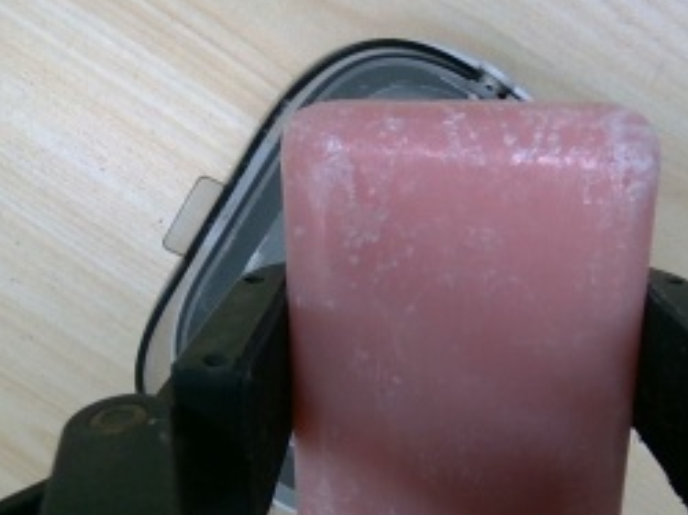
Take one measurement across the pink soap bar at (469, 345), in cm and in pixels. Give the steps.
Physical size ≈ 4.9 cm
Edges: (293, 345), (637, 345)
Size in pixels = 637 - 293 = 344 px
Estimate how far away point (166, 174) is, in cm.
19.9
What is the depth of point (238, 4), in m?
0.187
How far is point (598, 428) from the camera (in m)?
0.085
